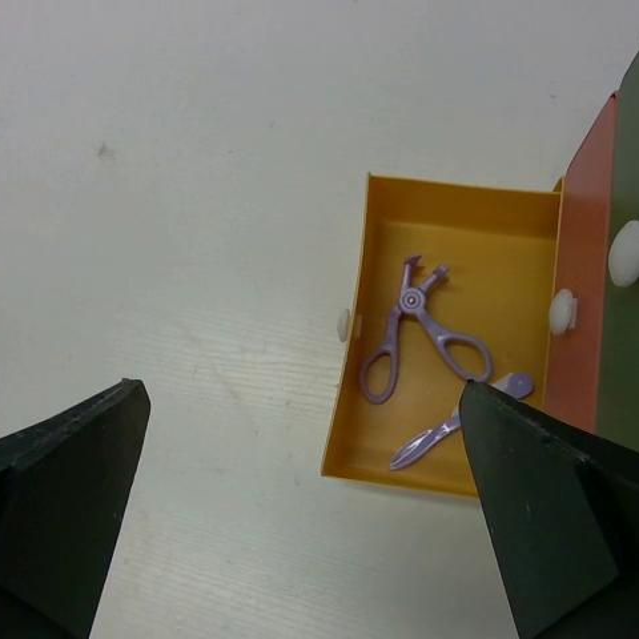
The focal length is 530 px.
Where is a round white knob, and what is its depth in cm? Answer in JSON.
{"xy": [629, 260], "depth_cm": 16.2}
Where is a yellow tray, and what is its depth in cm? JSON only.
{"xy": [493, 233], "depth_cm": 35.7}
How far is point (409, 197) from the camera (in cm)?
33.6
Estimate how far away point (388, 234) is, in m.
0.368
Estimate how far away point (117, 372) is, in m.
0.380
